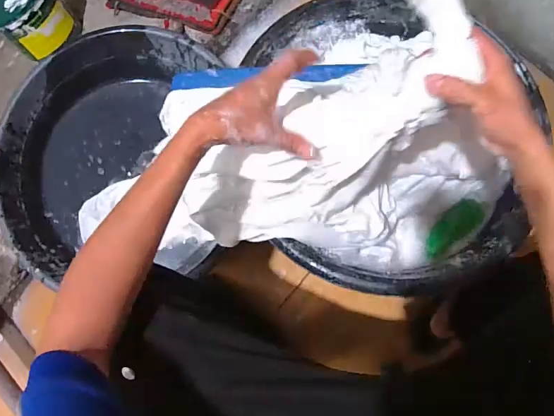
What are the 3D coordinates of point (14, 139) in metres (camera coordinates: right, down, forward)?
(-0.507, -0.126, 0.716)

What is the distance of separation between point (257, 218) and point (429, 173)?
26.3cm

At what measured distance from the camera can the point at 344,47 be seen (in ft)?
2.411

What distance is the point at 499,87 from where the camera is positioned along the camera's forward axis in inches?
12.90

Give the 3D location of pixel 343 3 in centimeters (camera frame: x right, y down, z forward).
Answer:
(11.2, -36.0, 69.8)

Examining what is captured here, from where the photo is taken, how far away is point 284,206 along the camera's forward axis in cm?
58.0

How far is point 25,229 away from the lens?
71.0 cm

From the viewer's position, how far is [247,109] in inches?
15.40

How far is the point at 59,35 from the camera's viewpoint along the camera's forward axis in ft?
2.758

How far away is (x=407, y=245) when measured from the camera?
67.7cm

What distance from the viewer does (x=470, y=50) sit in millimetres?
339

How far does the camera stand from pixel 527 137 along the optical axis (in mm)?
321

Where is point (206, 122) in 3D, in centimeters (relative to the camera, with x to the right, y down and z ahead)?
(-6.3, -7.5, 37.6)

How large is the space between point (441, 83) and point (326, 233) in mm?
317
